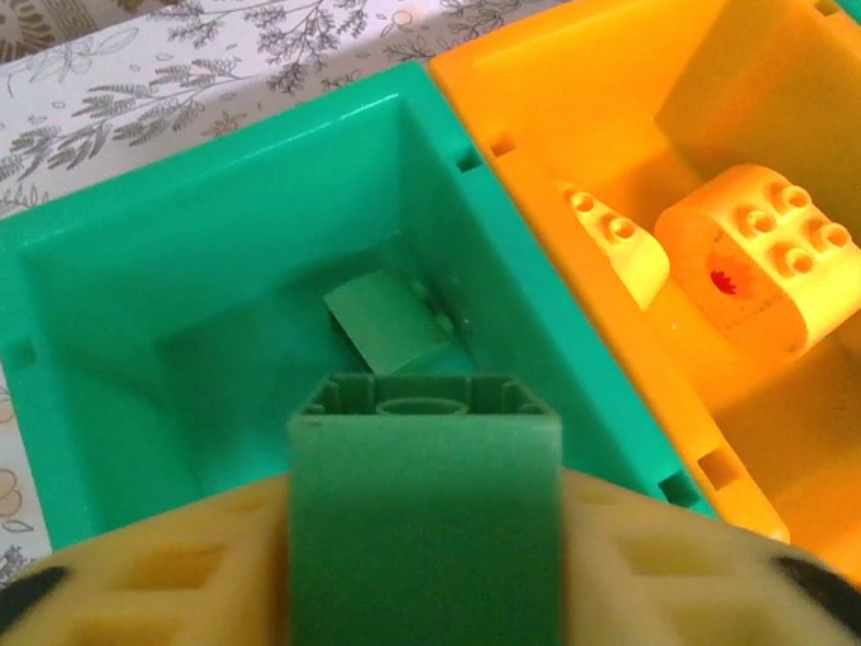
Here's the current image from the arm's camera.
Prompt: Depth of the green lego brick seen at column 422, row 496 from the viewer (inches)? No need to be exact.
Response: 3 in

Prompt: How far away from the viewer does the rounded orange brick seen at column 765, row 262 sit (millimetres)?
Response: 179 mm

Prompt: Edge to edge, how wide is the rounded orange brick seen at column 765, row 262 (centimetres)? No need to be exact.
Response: 5 cm

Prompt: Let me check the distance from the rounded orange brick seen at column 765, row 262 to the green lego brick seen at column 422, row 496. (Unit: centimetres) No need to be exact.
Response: 16 cm

